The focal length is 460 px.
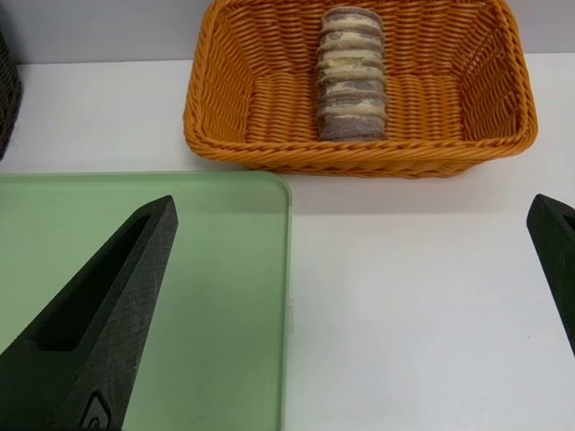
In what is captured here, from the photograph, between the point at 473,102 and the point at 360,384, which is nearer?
the point at 360,384

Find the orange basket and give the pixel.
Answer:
(350, 162)

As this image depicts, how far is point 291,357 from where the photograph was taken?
385mm

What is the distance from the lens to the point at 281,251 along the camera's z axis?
0.430 metres

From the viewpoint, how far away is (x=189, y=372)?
38.5 cm

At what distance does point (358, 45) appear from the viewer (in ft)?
1.432

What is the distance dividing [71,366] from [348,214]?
387 millimetres

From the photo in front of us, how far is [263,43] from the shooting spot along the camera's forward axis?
0.503 metres

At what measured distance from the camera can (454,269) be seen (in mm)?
408

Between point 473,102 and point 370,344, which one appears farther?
point 473,102

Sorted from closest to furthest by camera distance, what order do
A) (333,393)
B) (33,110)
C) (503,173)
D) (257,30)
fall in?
1. (333,393)
2. (503,173)
3. (257,30)
4. (33,110)

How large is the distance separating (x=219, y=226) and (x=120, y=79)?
0.789 ft

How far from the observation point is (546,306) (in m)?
0.383

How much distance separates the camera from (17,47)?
0.557 metres

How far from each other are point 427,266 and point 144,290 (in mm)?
351

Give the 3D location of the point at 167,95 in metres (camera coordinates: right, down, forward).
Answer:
(-0.136, -0.137, 0.539)

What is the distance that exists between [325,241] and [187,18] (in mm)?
288

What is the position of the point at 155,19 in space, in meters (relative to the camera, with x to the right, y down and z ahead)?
(-0.142, -0.212, 0.513)
